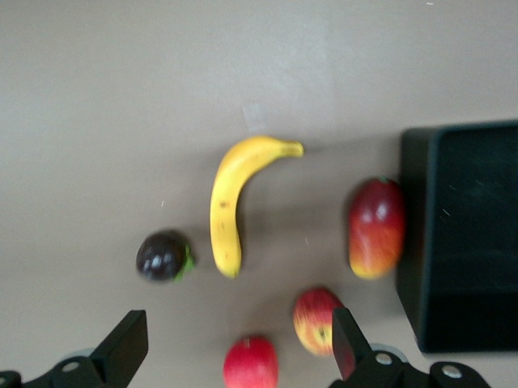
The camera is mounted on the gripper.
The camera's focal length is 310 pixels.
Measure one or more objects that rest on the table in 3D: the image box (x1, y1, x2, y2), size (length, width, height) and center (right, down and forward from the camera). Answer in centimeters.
1. red apple: [348, 178, 405, 279]; [11.6, 5.6, 5.7]; [13.1, 3.8, 36.3] cm
2. yellow banana: [210, 136, 304, 278]; [18.0, 7.5, 4.0]; [-2.1, 0.9, 37.4] cm

